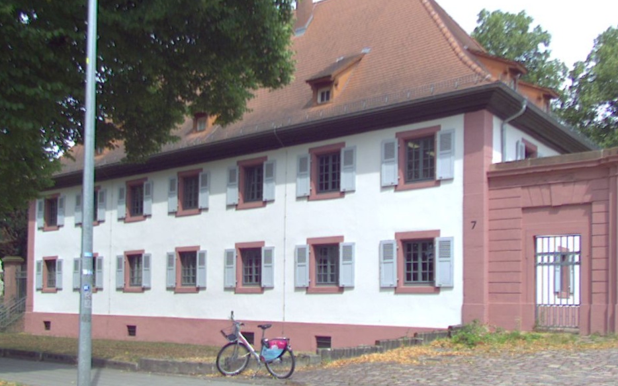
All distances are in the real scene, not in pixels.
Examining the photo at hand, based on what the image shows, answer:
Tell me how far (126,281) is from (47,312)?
6.10 m

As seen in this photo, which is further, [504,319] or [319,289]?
[319,289]

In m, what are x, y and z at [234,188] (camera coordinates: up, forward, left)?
(0.14, 23.82, 2.71)

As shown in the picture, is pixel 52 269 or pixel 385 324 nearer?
pixel 385 324

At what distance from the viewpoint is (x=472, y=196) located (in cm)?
1846

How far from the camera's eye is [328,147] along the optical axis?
21.6 metres

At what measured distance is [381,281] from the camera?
19755 millimetres

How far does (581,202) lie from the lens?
17227 millimetres

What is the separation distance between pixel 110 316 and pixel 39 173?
917 cm

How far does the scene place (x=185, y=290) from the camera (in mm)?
24696

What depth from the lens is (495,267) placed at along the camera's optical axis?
18123 mm

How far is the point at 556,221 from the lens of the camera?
17.5 m

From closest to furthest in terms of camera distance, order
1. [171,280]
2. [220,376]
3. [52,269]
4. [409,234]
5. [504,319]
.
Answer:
1. [220,376]
2. [504,319]
3. [409,234]
4. [171,280]
5. [52,269]

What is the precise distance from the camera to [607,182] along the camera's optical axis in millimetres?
16921

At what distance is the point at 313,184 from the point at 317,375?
1107cm

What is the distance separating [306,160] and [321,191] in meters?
1.15

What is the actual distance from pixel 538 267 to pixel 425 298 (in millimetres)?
3046

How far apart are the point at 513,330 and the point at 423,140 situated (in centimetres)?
588

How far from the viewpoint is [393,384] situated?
10.2 m

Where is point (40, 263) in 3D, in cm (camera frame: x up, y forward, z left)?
(-326, 3091, 1307)

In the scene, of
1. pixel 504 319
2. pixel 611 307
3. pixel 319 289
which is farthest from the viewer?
pixel 319 289

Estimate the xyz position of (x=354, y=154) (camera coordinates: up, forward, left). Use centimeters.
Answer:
(114, 2093, -139)

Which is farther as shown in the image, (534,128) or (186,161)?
(186,161)
